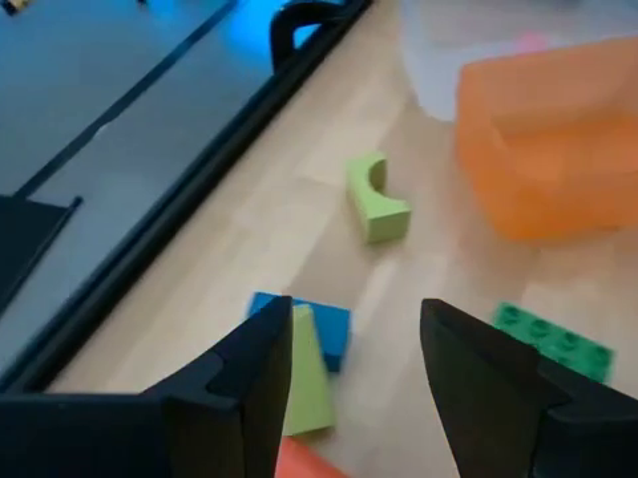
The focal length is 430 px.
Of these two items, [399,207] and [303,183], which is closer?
[399,207]

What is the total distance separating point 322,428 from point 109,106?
6.333ft

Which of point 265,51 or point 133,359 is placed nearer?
point 133,359

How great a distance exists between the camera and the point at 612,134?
0.36m

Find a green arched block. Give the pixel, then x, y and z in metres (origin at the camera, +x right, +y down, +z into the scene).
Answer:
(376,203), at (0.039, -0.024, 0.295)

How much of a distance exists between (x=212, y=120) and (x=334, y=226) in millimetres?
1548

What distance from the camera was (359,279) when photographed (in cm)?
29.7

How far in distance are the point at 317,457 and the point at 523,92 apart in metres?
0.31

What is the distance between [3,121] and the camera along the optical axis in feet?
5.83

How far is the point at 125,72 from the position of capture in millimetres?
1938

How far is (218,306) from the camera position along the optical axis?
290 millimetres

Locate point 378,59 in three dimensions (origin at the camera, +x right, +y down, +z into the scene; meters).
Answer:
(0.060, -0.184, 0.441)

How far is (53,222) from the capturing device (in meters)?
1.42

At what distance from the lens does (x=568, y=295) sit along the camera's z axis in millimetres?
282

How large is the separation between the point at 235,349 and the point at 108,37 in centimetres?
250.9

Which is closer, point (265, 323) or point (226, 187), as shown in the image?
point (265, 323)

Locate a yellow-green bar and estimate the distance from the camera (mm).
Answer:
(306,387), 217 mm

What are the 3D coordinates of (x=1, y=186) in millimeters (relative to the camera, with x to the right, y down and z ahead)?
(-1180, -195, 1554)

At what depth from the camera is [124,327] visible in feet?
0.93
